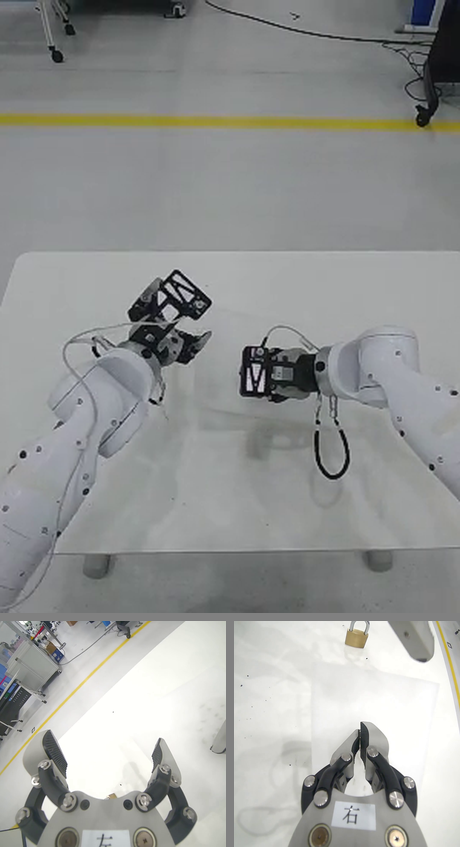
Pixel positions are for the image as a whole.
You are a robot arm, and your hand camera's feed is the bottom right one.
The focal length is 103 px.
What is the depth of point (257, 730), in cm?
16.0
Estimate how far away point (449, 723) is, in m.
0.28
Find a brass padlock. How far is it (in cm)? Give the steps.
Location: (356, 639)
Opposite edges: (347, 631), (368, 635)
Size in pixels = sqrt((368 - 347)^2 + (635 - 631)^2) = 21 px
Actual size ≈ 4.8 cm
Depth = focal length * actual size / size in pixels = 103 * 4.8 / 21 = 23.5 cm
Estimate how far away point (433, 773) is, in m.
0.24
